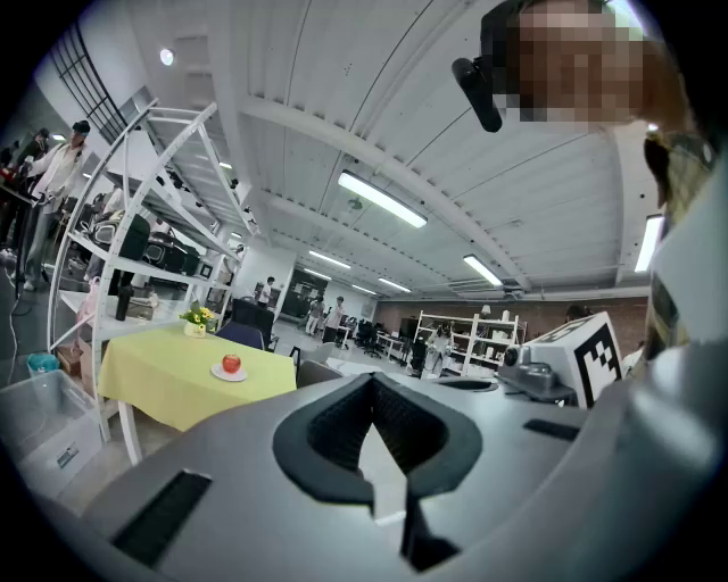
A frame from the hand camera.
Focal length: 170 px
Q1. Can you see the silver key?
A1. No.

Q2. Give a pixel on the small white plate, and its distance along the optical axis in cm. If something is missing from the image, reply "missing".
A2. column 226, row 374, 54 cm

